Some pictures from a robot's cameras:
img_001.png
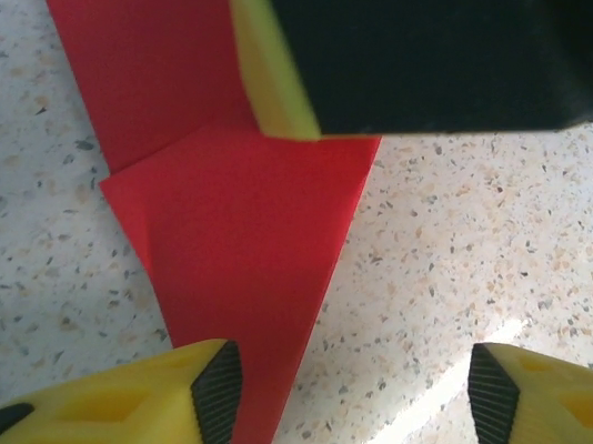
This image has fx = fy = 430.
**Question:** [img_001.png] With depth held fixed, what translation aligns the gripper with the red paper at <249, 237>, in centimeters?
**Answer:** Left: 3.3 cm; up: 0.2 cm

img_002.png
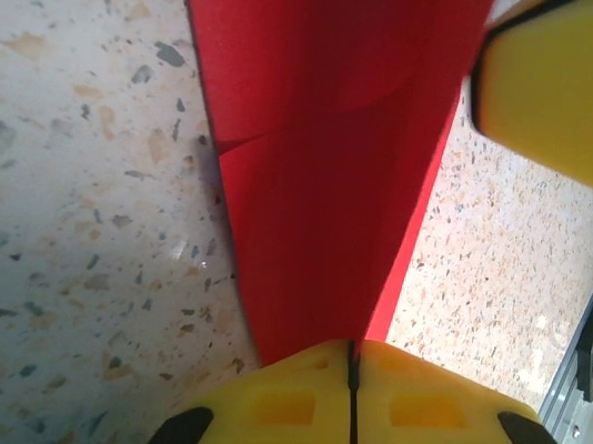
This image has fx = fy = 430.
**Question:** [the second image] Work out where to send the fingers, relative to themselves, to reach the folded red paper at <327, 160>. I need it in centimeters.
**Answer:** Left: 0.6 cm; up: 3.9 cm; forward: 1.9 cm

